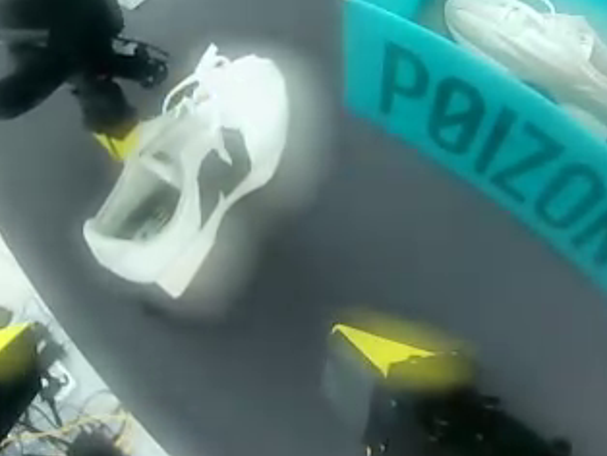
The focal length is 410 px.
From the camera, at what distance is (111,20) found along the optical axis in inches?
8.51

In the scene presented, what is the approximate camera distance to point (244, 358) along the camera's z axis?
37.0 cm

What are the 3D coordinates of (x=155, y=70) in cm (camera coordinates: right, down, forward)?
(-9.2, -10.1, 23.5)

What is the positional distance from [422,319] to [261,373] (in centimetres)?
15.8

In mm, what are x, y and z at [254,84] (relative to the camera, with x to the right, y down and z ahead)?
(-48, -150, 406)

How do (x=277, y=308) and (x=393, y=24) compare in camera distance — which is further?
(x=277, y=308)

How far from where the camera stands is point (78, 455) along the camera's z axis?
0.87 m

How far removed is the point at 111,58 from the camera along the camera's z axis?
0.747ft

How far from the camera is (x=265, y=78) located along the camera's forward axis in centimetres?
41.6

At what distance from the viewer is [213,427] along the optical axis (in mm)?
346

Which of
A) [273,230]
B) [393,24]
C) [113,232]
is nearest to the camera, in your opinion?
[393,24]

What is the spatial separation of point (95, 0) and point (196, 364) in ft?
1.06

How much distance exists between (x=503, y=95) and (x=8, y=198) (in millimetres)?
591

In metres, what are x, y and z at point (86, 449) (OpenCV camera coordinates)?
(-0.536, 0.629, 0.881)

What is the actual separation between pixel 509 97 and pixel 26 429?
1.26m

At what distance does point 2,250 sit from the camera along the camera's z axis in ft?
4.10

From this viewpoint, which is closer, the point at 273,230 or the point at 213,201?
the point at 213,201

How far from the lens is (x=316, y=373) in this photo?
362 mm

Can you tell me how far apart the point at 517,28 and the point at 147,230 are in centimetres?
47.7

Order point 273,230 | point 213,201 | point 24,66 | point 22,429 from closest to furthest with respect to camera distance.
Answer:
1. point 24,66
2. point 213,201
3. point 273,230
4. point 22,429

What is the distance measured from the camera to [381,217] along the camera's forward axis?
1.355ft

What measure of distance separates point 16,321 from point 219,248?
118.6 centimetres

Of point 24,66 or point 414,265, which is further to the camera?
point 414,265
